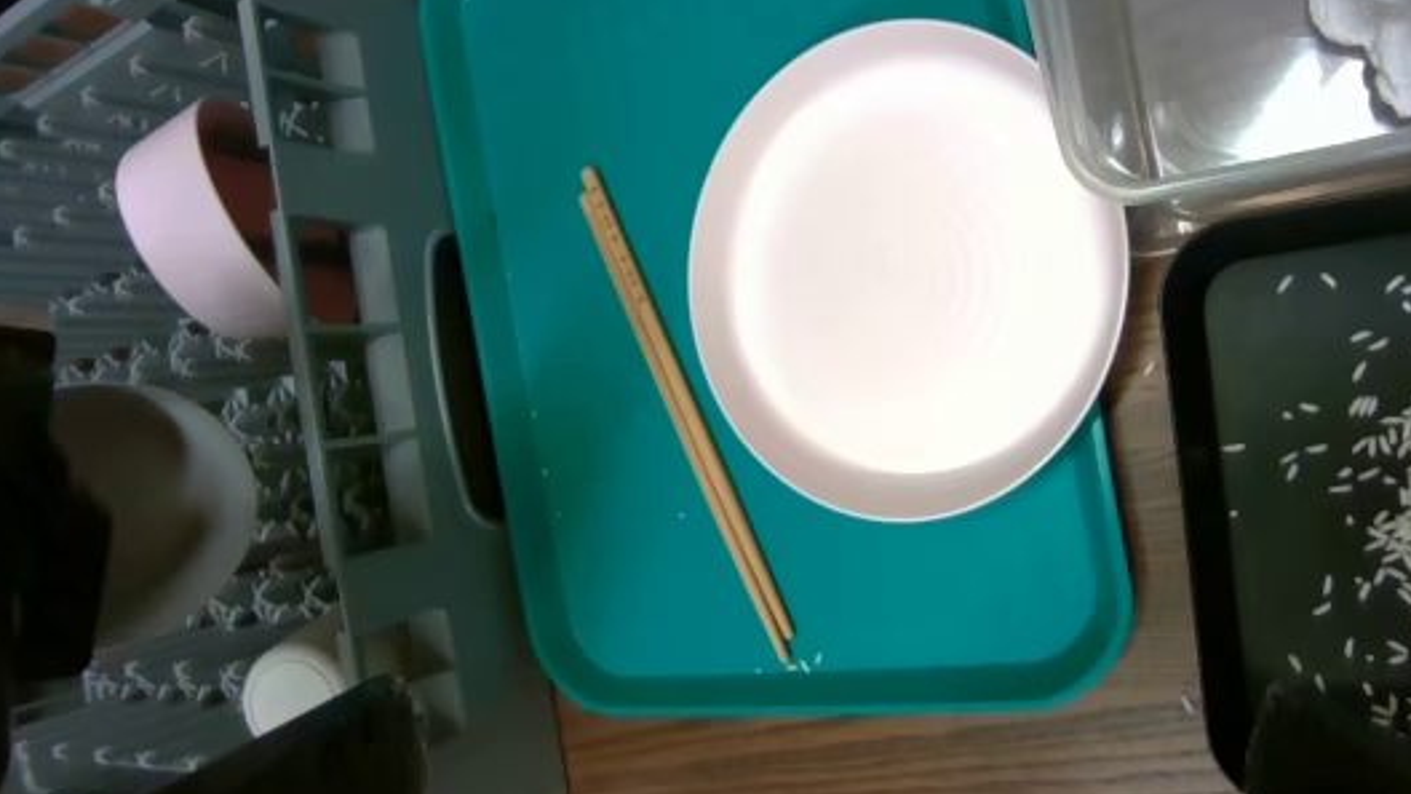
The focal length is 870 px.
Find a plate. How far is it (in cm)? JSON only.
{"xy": [912, 255], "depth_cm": 34.7}
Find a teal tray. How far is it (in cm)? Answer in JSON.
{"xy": [610, 36], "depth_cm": 41.0}
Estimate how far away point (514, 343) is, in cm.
45.3
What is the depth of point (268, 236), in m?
0.385
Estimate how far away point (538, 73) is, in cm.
43.2
